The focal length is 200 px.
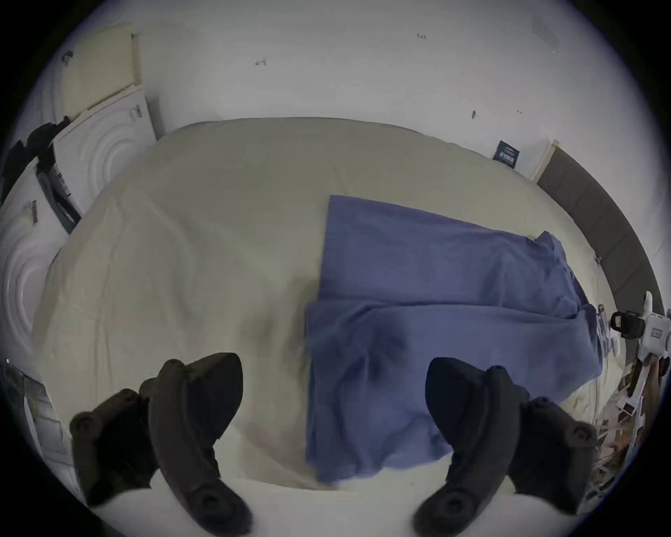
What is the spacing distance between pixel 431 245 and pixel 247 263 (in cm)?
22.4

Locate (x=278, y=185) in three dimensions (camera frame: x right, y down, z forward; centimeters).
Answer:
(-9.4, -13.8, 29.7)

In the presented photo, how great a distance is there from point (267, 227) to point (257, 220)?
21mm

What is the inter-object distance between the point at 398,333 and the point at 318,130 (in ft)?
2.00

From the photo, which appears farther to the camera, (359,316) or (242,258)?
(242,258)

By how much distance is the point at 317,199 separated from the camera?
28.1 cm

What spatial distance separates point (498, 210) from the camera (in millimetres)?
357

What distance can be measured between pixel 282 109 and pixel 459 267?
3.051ft

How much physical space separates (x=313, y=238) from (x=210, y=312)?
0.464 feet

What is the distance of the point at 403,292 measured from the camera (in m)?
0.20

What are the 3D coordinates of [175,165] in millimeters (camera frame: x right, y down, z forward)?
(-414, -269, 353)

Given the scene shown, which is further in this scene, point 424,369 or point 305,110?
point 305,110

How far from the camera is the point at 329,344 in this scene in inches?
6.28

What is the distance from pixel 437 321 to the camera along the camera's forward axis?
172 millimetres

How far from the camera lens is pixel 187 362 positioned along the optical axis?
0.449 feet

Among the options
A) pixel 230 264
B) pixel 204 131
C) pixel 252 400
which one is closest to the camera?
pixel 252 400

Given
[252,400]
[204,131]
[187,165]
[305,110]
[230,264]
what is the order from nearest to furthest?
[252,400]
[230,264]
[187,165]
[204,131]
[305,110]

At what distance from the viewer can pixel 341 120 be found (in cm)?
64.7

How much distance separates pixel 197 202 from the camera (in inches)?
10.25

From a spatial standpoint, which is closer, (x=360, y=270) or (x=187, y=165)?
(x=360, y=270)

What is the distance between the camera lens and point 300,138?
1.479 ft

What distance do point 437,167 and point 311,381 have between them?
546mm

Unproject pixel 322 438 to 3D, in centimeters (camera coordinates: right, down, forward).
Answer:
(-1.1, 13.3, 11.9)
